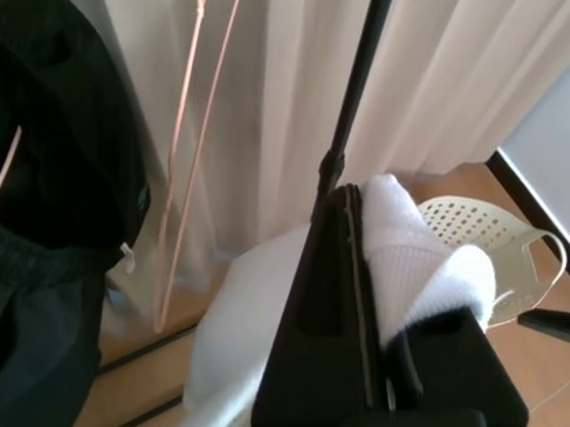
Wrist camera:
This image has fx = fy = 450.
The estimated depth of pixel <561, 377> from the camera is 1327 mm.
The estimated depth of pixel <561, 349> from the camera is 1369 mm.
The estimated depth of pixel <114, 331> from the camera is 1325 mm.
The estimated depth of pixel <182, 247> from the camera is 1133 mm.
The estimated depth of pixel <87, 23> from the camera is 519 mm.
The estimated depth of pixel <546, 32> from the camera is 1037 mm.
